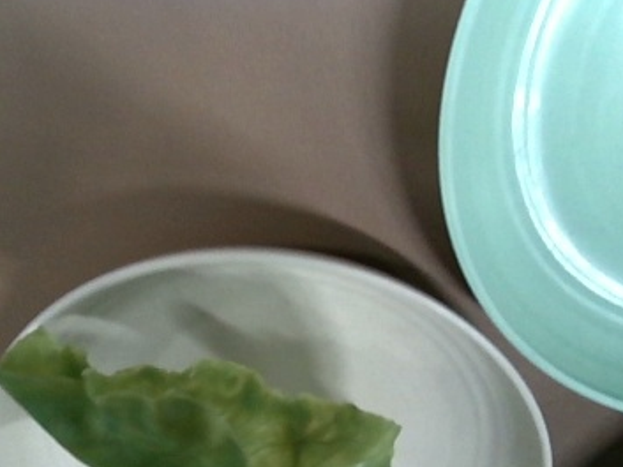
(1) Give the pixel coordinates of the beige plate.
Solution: (459, 395)
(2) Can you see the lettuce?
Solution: Yep.
